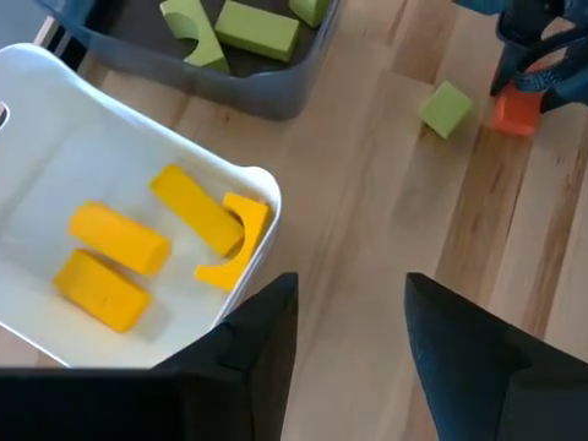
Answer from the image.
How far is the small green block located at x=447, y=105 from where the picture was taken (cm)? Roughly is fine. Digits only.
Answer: 30
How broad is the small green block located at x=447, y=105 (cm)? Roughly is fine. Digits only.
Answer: 3
